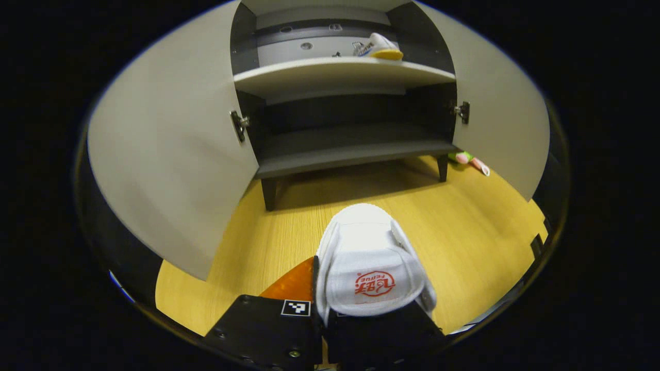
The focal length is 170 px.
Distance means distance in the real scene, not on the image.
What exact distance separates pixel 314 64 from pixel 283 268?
0.38 m

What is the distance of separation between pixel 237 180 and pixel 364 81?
1.288 ft

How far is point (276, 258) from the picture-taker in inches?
10.45

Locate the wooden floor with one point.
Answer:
[479,226]

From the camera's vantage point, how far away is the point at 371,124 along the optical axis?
0.45 metres

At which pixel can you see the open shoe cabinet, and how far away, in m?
(340,77), 0.285 m

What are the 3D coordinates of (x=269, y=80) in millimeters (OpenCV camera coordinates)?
(-111, -228, 232)

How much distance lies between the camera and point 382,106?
0.47m

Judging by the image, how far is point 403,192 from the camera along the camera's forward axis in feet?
1.17

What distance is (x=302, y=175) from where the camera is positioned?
48.0cm

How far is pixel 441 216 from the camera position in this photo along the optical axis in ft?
0.91

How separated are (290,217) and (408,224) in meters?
0.25

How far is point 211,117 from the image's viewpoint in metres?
0.15

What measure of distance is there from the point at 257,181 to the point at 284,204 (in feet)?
0.58

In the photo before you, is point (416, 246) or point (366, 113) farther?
point (366, 113)

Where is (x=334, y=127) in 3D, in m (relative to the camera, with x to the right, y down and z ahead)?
(0.016, -0.199, 0.450)

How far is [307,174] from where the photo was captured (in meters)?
0.48

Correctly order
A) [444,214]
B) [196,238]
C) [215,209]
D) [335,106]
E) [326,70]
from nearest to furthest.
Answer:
1. [196,238]
2. [215,209]
3. [326,70]
4. [444,214]
5. [335,106]

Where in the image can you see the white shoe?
[368, 263]

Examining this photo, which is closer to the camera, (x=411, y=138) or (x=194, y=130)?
(x=194, y=130)
